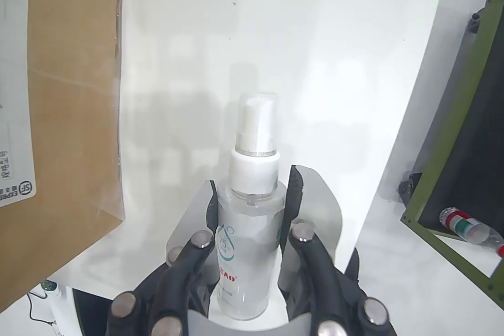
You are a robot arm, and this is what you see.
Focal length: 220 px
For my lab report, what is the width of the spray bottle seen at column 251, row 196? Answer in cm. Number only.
3.2
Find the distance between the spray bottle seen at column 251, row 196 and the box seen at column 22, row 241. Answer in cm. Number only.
12.1
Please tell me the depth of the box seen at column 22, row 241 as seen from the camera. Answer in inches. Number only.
4.2
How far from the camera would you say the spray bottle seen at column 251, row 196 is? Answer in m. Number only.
0.109
